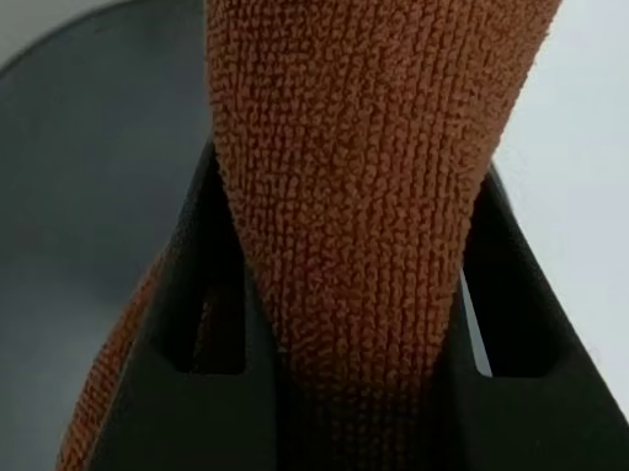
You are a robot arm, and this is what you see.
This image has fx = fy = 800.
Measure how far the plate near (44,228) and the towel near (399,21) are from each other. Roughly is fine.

approximately 9 inches

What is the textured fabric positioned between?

The black gripper fingers

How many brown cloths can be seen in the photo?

There is one brown cloth.

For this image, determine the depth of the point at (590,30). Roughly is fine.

approximately 15 inches

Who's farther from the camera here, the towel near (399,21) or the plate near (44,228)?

the plate

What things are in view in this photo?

A brown cloth, black gripper fingers, a grey round object and a white surface

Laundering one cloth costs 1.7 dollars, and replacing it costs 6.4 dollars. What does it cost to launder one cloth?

1.7 dollars

